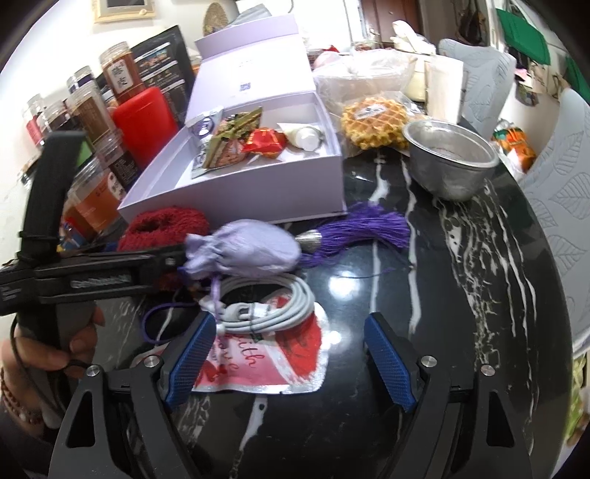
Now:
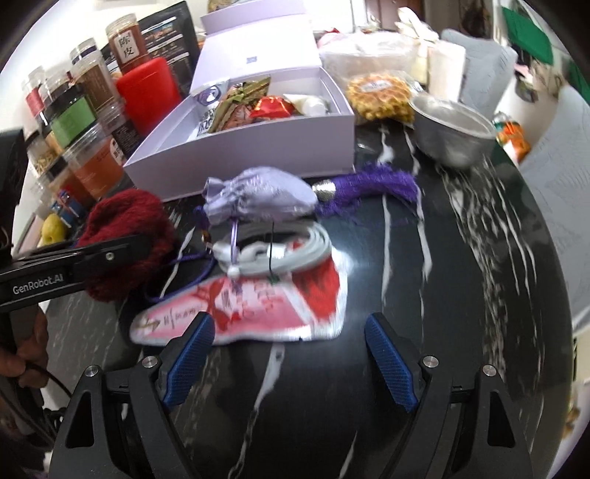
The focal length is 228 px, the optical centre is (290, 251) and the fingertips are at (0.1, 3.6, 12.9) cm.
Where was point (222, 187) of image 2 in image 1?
[203, 243]
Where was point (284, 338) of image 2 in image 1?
[266, 392]
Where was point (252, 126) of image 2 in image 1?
[240, 172]
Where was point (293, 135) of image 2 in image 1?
[280, 181]
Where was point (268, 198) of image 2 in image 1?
[247, 257]
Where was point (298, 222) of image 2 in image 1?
[281, 275]
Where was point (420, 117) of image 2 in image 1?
[415, 148]
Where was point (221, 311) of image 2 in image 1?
[209, 362]
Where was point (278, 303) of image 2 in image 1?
[261, 359]
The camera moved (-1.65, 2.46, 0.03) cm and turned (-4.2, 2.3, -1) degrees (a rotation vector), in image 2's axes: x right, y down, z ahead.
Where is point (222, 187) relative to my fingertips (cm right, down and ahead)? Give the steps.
Same point in image 1: (203, 243)
Lens distortion: too large to triangulate
Depth: about 13.3 cm
Right of the camera: about -4.2 cm
Down from the camera: about -4.0 cm
From the fingertips = (right, down, depth) - fingertips = (-4.2, -4.0, 13.3) - (0.1, 3.6, 12.9) = (-4.3, -7.6, 0.4) cm
If I closed now, would that point be between the fingertips? no
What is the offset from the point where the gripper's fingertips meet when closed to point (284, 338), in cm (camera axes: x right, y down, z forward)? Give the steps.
Same point in image 1: (266, 392)
Lens distortion: too large to triangulate
Depth: about 12.1 cm
Right of the camera: about -0.3 cm
Down from the camera: about 4.9 cm
From the fingertips = (right, down, depth) - fingertips = (-0.3, 4.9, 12.1) - (0.1, 3.6, 12.9) = (-0.4, 1.3, -0.8) cm
If I closed now, would that point be between the fingertips? yes
